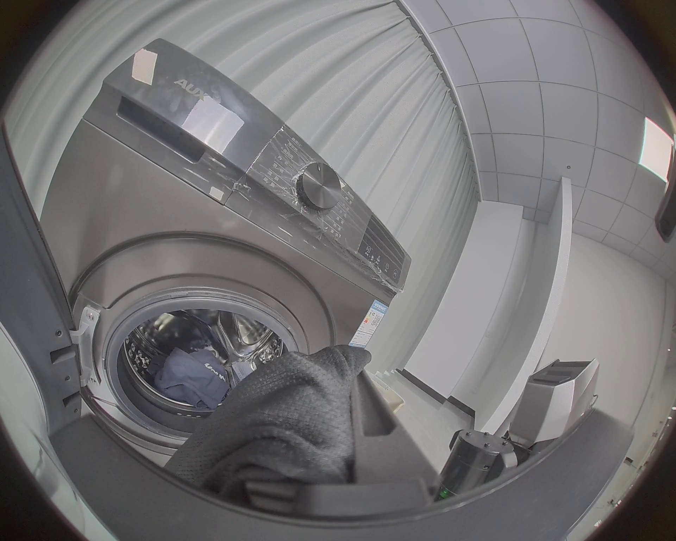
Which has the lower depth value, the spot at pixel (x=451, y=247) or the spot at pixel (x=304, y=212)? The spot at pixel (x=304, y=212).
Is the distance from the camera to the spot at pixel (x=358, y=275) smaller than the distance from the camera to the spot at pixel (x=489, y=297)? Yes.
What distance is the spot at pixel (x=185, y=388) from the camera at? 28 cm.
